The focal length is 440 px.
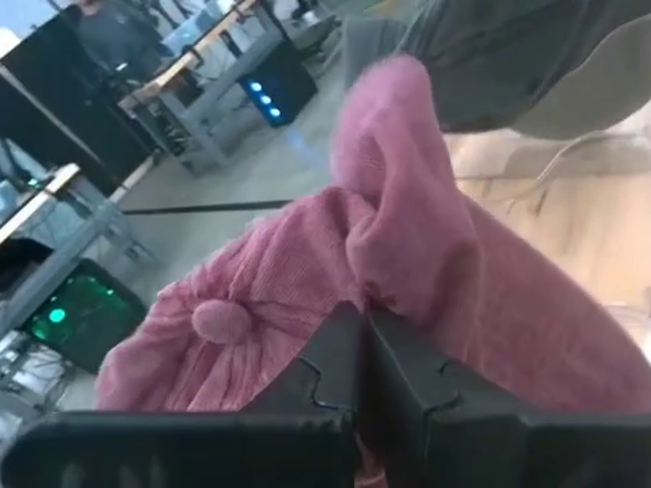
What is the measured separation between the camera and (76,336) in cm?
232.7

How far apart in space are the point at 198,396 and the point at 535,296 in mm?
93

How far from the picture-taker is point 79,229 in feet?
8.56

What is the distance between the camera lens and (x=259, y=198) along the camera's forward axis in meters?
2.83

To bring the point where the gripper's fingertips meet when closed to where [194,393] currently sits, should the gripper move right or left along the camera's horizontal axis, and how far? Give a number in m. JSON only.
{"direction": "left", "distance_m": 0.045}

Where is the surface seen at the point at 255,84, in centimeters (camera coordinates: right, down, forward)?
(-53.6, -122.5, 338.3)

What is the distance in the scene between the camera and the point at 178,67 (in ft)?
10.37

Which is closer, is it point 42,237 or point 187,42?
point 42,237

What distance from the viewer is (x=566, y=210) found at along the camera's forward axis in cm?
30.4

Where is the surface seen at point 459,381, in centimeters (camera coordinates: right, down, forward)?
(2.0, 2.1, 6.7)

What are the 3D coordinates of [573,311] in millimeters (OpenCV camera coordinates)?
(66, 18, 117)

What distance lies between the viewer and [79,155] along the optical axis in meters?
3.75

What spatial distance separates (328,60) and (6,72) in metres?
2.63

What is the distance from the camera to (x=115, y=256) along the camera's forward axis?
303.8 cm

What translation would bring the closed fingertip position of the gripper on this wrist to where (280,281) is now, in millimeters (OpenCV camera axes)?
(-21, -10, 6)

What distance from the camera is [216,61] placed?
355.1 centimetres

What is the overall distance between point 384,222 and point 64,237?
2948mm

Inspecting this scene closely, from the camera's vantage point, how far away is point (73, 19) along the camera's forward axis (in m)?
3.28

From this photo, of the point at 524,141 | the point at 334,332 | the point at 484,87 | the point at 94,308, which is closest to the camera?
the point at 334,332

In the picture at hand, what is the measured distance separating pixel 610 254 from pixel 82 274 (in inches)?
102.55

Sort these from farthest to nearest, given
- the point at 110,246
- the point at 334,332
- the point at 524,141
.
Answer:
the point at 110,246
the point at 524,141
the point at 334,332

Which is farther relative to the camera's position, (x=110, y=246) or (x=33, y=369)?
(x=110, y=246)

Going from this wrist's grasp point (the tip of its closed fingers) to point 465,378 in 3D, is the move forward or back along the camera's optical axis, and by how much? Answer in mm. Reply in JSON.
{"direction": "back", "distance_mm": 42}

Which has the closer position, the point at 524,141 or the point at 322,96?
the point at 524,141

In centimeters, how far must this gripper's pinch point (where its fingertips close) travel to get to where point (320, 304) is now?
1.2

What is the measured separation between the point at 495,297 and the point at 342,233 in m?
0.04

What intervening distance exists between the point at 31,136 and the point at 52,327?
2.04m
